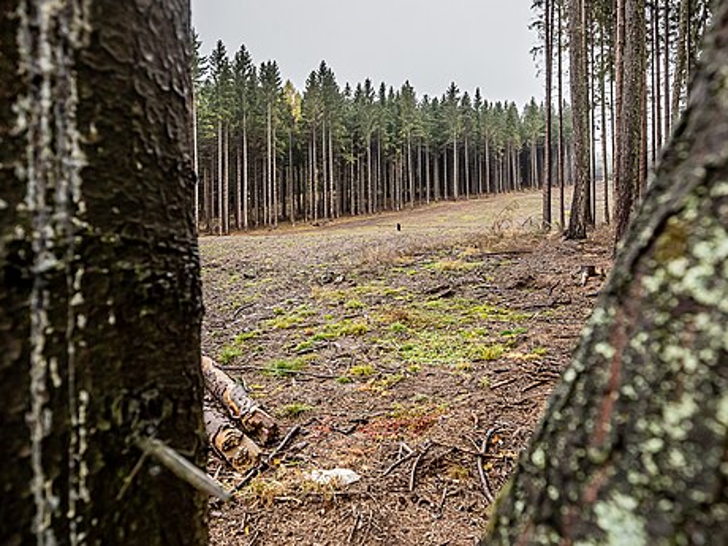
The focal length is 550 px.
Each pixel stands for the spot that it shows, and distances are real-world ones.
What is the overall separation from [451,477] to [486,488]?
0.26 m

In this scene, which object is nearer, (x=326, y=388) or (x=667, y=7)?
(x=326, y=388)

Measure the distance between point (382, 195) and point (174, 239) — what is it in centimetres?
4435

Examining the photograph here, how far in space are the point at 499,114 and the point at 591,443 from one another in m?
53.7

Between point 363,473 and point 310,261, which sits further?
point 310,261

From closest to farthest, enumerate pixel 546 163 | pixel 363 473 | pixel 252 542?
pixel 252 542 → pixel 363 473 → pixel 546 163

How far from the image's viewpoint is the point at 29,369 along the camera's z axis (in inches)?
30.1

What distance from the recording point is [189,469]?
91 cm

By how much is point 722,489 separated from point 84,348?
807mm

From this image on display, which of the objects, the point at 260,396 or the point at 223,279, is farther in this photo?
the point at 223,279

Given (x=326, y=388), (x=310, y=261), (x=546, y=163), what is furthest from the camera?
(x=546, y=163)

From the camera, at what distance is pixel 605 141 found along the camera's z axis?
24028 millimetres

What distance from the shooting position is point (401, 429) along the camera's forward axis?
365cm

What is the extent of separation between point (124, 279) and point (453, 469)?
8.45 feet

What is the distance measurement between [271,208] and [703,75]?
121 ft

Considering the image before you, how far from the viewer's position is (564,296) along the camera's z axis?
729 cm

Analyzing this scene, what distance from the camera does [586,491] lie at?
639mm

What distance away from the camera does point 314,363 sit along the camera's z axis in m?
5.42

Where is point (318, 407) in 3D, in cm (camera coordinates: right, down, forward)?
(-34, 103, 423)

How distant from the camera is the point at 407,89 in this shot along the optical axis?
4505cm

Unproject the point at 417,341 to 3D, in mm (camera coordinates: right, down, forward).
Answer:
(564, 724, 5896)

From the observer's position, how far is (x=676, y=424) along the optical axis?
1.84ft

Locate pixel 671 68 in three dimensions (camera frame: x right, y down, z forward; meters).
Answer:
(10.51, -6.97, 18.91)
